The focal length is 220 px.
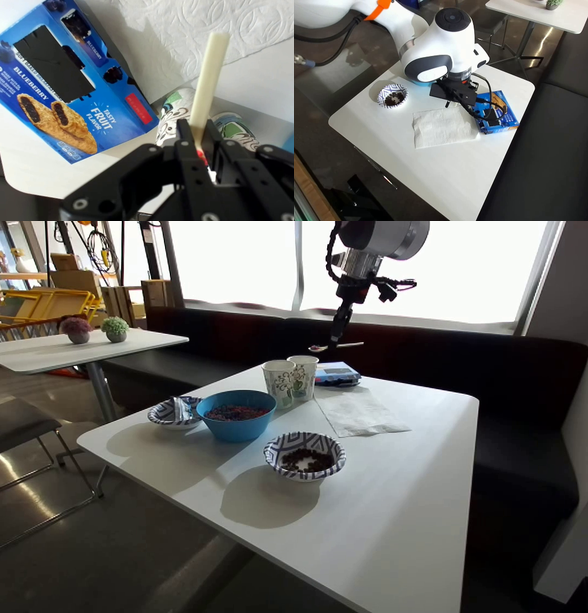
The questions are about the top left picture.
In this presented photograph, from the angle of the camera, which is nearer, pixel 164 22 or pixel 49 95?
pixel 164 22

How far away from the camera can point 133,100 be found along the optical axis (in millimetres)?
292

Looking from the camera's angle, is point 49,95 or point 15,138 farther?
point 15,138

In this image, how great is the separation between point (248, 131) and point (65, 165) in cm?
33.0

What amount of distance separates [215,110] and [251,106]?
52mm

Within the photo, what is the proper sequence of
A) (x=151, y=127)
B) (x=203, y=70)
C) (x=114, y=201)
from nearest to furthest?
(x=114, y=201) → (x=203, y=70) → (x=151, y=127)

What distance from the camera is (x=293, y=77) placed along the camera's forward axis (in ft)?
0.983

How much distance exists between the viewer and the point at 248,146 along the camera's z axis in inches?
10.65

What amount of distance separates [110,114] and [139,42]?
0.099 m

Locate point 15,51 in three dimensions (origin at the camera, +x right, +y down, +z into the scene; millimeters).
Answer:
(-145, -65, 253)

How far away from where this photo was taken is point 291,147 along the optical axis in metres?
0.333

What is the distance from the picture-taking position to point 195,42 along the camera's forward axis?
0.279 meters

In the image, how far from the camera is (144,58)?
0.290m

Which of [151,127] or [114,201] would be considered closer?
[114,201]

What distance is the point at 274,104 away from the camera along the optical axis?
1.075 ft

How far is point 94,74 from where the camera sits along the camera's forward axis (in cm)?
26.6

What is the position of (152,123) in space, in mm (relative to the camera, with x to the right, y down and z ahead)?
(8, 19, 315)

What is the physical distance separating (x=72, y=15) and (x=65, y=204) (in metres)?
0.205

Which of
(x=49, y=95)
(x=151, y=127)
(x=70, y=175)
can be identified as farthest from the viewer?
(x=70, y=175)

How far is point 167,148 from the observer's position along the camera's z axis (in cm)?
13.2

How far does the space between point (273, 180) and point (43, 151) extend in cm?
40.5

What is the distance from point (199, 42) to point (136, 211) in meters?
0.227

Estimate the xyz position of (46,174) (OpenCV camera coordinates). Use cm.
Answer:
(-19.9, 12.7, 45.3)
